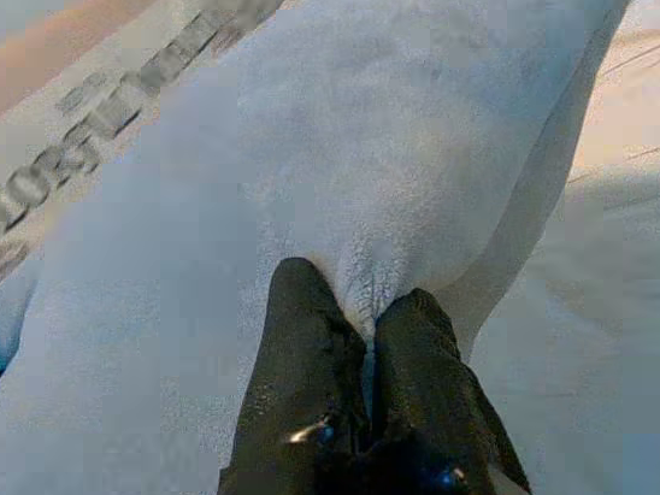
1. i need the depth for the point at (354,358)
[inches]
2.8
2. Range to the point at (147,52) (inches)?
35.1
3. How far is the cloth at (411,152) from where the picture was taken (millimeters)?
112
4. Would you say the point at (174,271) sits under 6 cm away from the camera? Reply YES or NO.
NO
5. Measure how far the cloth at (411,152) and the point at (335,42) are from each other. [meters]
0.059
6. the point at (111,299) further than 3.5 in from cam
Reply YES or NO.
YES
